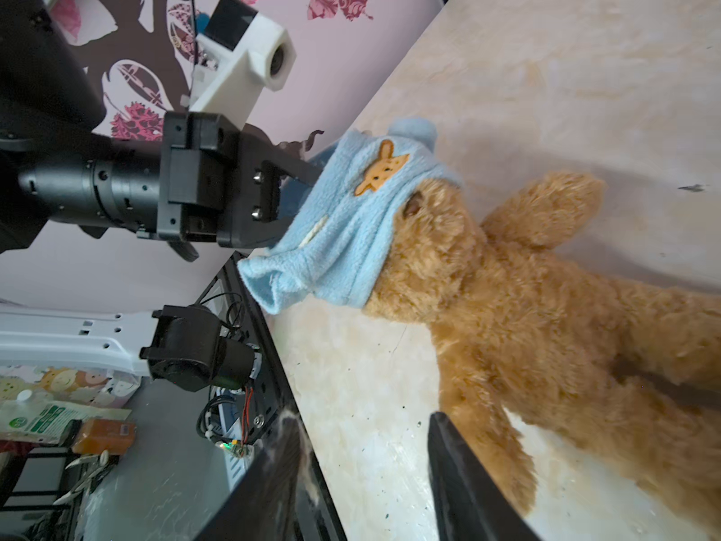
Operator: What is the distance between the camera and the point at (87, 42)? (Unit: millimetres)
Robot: 447 millimetres
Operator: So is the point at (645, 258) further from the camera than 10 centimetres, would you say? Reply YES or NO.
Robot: YES
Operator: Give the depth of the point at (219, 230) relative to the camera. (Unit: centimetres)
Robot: 18.5 centimetres
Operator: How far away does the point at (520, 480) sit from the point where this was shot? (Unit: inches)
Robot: 5.6 inches
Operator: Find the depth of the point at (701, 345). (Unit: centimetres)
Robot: 15.9 centimetres
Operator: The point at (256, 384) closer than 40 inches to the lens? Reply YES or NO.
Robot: YES
